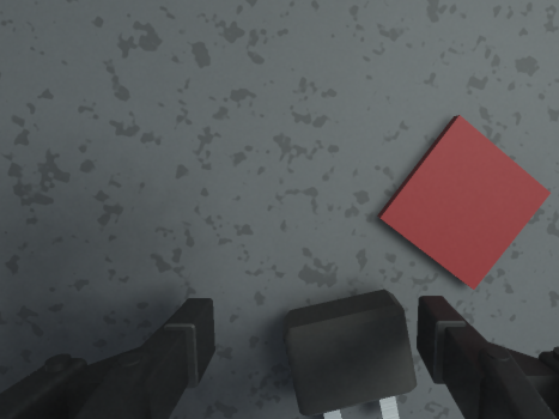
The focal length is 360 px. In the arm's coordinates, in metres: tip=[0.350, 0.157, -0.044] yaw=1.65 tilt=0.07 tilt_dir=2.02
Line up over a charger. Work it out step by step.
Charger: at (350, 357)
Spot straight below the gripper: (311, 290)
Offset right in the picture ≈ 0.013 m
Offset up in the picture ≈ -0.017 m
Picture right, in the arm's axes = (cos(yaw), sin(yaw)) = (cos(1.65), sin(1.65)) = (-0.079, 0.997)
Picture up, in the arm's axes = (-sin(yaw), cos(yaw)) = (-0.997, -0.079)
Move = offset right * picture right + offset up * picture up = 0.013 * (-0.079, 0.997) + (-0.017) * (-0.997, -0.079) = (0.016, 0.014) m
New position = tip + move = (0.350, 0.157) + (0.016, 0.014) = (0.366, 0.171) m
Distance to move = sqrt(0.016^2 + 0.014^2) = 0.021 m
Lined up before moving (within 0.02 m)? 0.021 >= 0.02, so no
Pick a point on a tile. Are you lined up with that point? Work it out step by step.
Tile: at (463, 202)
Spot straight below the gripper: (311, 290)
Offset right in the picture ≈ 0.059 m
Offset up in the picture ≈ 0.035 m
Picture right, in the arm's axes = (cos(yaw), sin(yaw)) = (cos(1.65), sin(1.65)) = (-0.079, 0.997)
Picture up, in the arm's axes = (-sin(yaw), cos(yaw)) = (-0.997, -0.079)
Move = offset right * picture right + offset up * picture up = 0.059 * (-0.079, 0.997) + 0.035 * (-0.997, -0.079) = (-0.040, 0.056) m
New position = tip + move = (0.350, 0.157) + (-0.040, 0.056) = (0.310, 0.213) m
Distance to move = sqrt((-0.040)^2 + 0.056^2) = 0.069 m
Lined up (within 0.02 m)? 0.069 >= 0.02, so no
